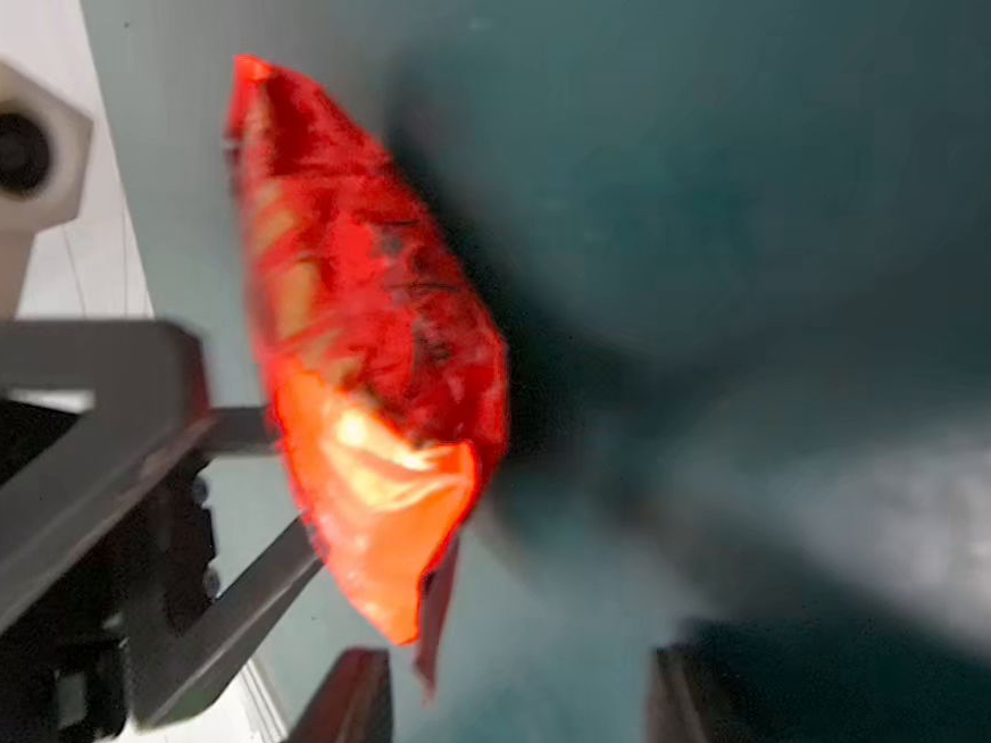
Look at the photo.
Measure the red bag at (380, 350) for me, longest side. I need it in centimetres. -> 8 centimetres
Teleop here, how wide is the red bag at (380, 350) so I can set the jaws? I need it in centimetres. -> 3 centimetres
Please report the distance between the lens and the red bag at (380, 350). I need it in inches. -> 4 inches
